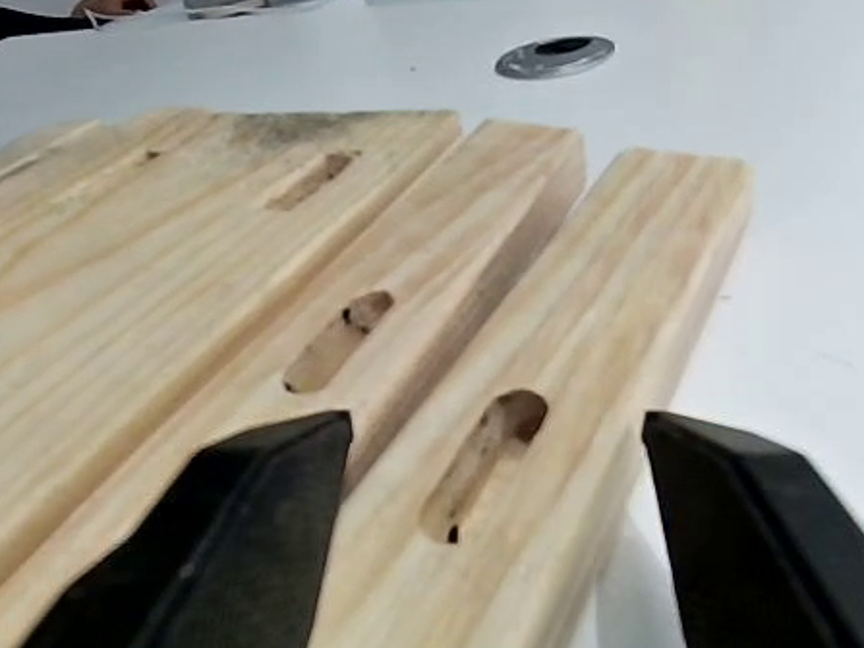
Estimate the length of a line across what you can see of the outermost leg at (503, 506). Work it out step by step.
Real span ≈ 3.9 cm
Opposite edges: (383, 456), (608, 551)
Apparent span = √((608 − 383)² + (551 − 456)²) = 244 px
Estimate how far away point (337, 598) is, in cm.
8.2
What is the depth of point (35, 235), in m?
0.18
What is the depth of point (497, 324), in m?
0.12
